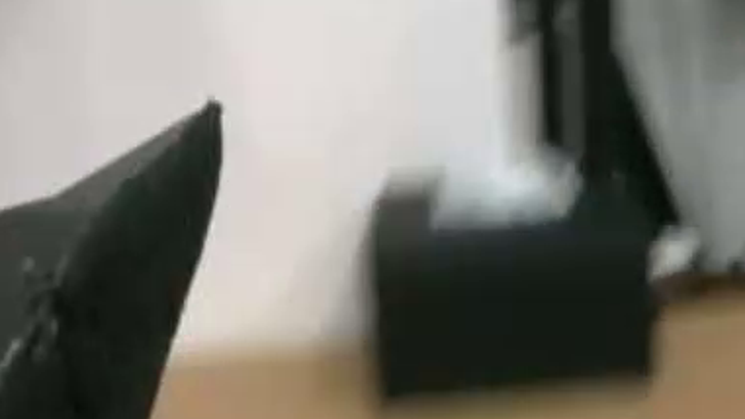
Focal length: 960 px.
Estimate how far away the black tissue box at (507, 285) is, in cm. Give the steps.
Actual size ≈ 18.5 cm
Edges: (373, 294), (648, 277)
Size in pixels = sqrt((648 - 373)^2 + (294 - 277)^2) = 276 px
Distance = focal length * actual size / size in pixels = 960 * 18.5 / 276 = 64.3 cm
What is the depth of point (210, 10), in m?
0.729
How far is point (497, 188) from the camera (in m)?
0.688
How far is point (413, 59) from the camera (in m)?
0.745
